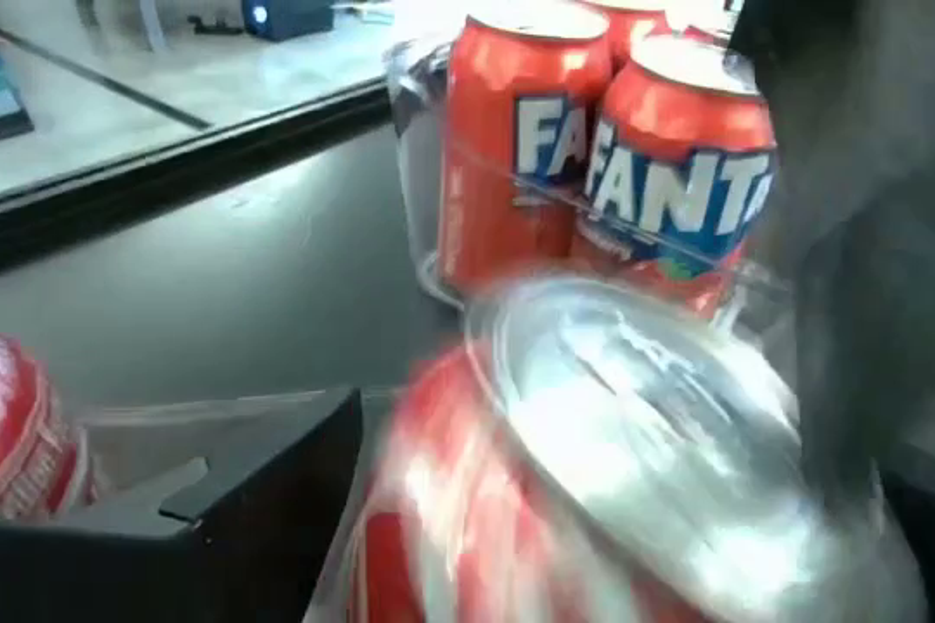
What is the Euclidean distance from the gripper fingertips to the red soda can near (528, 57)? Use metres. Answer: The gap is 0.143 metres.
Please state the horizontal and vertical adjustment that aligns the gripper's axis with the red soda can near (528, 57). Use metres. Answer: It's 0.001 metres right and 0.074 metres up.
